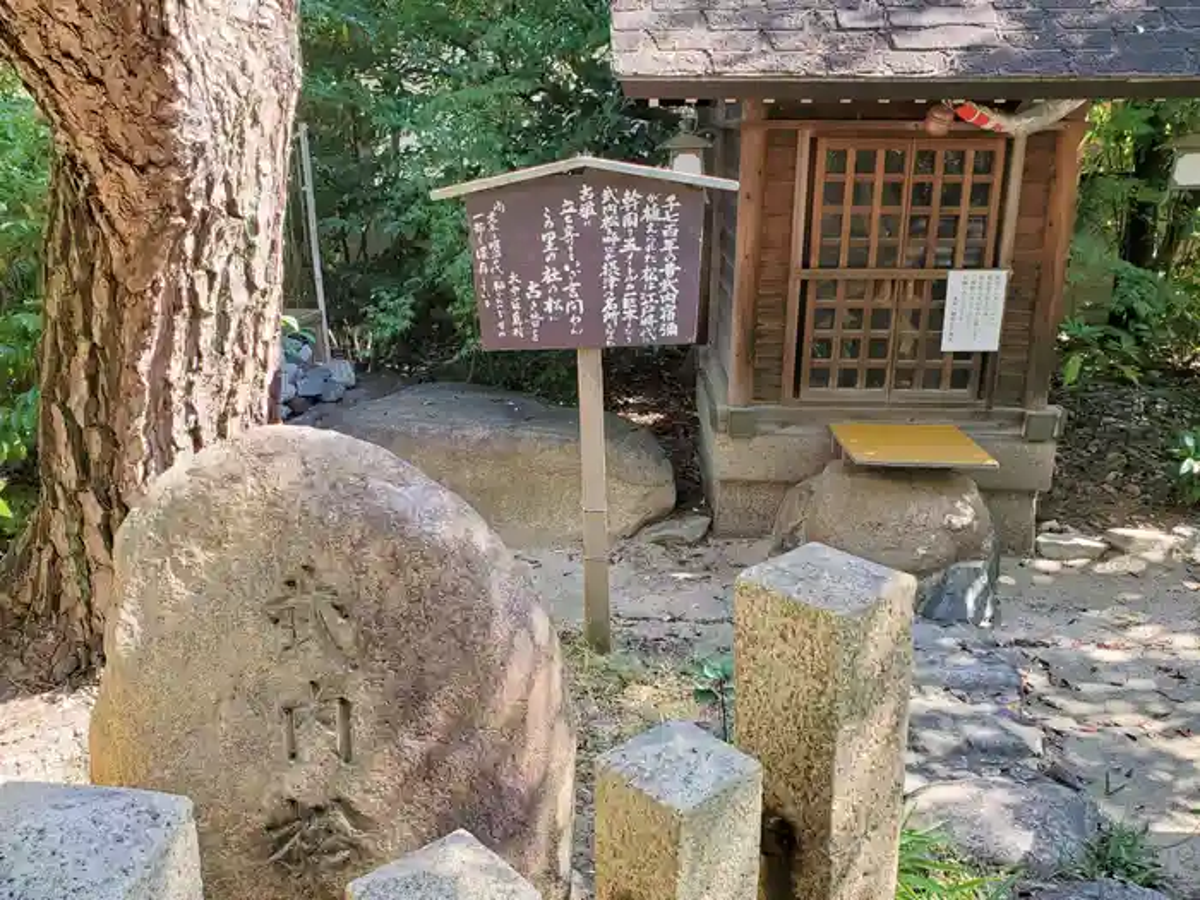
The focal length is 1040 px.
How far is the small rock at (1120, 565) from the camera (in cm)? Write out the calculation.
Edge pixels: (1094, 564), (1148, 565)
Physical size: about 34.1 cm
Size in the image = sqrt((1148 - 1094)^2 + (565 - 564)^2) = 54 px
Distance = focal length * physical size / size in the image = 1040 * 34.1 / 54 = 656.7 cm
